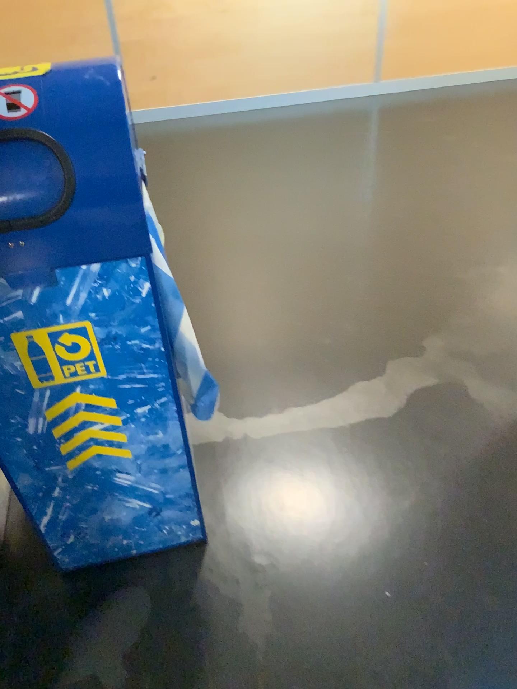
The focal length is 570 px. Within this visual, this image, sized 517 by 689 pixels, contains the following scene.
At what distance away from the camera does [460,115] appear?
3502mm

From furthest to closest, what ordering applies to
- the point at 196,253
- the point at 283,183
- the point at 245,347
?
the point at 283,183 → the point at 196,253 → the point at 245,347

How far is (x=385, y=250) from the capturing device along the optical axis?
2404 millimetres

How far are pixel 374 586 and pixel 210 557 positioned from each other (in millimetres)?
398

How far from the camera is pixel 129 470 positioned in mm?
1207

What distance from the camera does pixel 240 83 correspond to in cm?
360

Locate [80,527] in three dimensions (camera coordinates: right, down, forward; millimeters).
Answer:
(-398, 430, 1289)

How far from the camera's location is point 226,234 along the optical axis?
2562mm

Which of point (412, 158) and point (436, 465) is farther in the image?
point (412, 158)

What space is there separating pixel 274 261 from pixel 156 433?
1.37m

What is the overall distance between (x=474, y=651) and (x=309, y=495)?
509mm

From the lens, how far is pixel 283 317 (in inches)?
82.9

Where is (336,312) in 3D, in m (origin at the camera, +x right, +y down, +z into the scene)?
(0.29, -0.09, 2.11)

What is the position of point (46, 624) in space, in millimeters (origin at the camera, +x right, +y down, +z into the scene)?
(-483, 656, 1305)

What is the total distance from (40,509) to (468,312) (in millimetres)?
1556

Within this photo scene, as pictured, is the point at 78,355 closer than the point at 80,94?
No

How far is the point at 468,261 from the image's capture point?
2316 mm

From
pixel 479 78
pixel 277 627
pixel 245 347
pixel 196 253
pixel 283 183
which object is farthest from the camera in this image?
pixel 479 78

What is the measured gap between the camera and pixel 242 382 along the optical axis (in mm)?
1865

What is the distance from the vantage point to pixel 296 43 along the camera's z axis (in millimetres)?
3512

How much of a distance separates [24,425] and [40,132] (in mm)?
540

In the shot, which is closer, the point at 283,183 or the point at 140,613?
the point at 140,613

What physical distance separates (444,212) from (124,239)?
2.09 m
